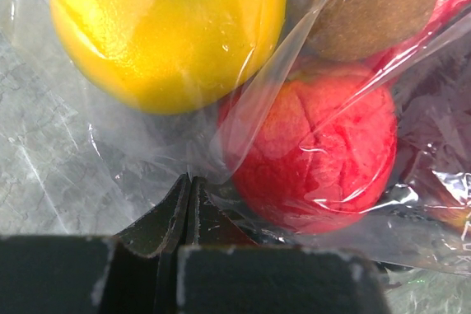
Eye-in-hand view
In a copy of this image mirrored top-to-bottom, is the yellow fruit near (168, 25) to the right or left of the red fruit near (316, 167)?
left

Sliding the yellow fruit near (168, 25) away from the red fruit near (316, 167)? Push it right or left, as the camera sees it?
left

